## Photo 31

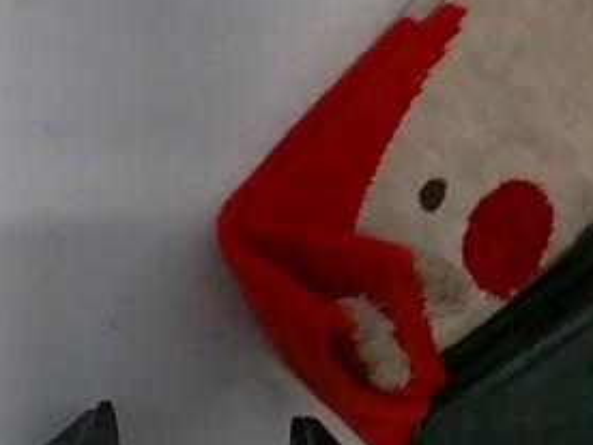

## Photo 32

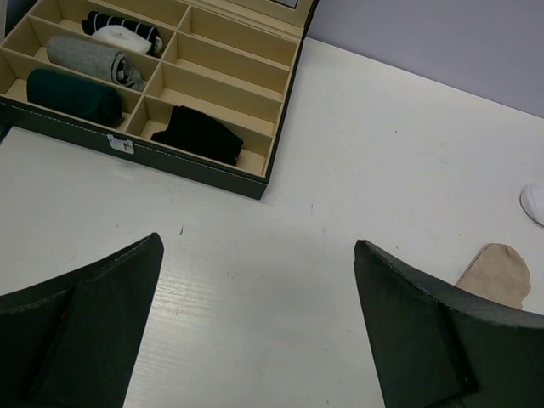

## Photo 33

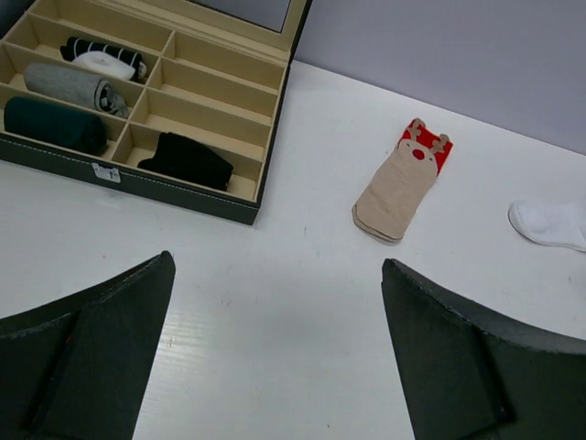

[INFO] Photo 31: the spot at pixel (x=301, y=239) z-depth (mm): 144
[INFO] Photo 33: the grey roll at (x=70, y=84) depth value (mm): 396
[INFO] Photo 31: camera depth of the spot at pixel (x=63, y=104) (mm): 132
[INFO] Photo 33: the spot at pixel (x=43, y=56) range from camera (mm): 408
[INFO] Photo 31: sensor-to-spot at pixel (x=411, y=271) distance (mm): 148
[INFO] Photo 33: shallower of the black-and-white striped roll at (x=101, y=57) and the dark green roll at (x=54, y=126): dark green roll
